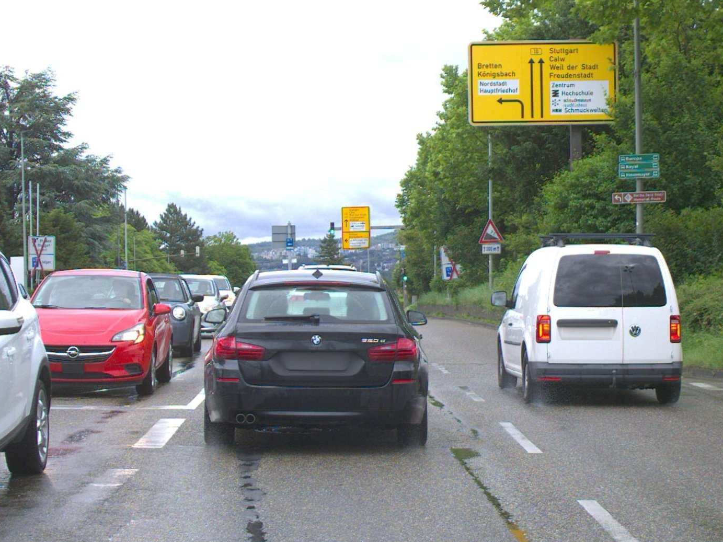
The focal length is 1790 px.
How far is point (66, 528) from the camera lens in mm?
10233

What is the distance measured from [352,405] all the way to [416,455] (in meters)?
1.20

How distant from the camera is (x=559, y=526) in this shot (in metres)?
10.5

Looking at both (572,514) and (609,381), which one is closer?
(572,514)

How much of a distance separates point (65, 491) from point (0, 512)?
0.99 m

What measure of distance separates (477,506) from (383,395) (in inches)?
92.3

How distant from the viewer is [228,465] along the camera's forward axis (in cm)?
1338

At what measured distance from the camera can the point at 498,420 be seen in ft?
58.2

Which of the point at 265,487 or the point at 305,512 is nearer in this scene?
the point at 305,512

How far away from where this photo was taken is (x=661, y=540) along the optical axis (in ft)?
32.4

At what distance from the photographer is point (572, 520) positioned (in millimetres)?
10733

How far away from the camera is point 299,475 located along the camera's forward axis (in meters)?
12.9

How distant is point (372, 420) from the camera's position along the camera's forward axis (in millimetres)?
13539

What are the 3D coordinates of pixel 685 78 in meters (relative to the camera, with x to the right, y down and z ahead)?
(7.01, -4.13, 38.76)

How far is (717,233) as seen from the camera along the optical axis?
3369cm

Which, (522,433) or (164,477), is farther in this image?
(522,433)

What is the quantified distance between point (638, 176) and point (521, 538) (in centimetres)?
2890

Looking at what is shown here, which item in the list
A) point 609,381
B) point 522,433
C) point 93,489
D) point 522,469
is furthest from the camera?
point 609,381

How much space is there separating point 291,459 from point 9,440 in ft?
11.8

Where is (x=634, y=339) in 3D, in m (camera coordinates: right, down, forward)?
(2.91, 0.73, 19.05)

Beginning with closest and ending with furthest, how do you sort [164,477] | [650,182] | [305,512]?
[305,512]
[164,477]
[650,182]

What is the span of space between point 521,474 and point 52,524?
13.4ft

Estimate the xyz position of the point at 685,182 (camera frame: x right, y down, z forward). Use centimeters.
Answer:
(679, -185, 3757)
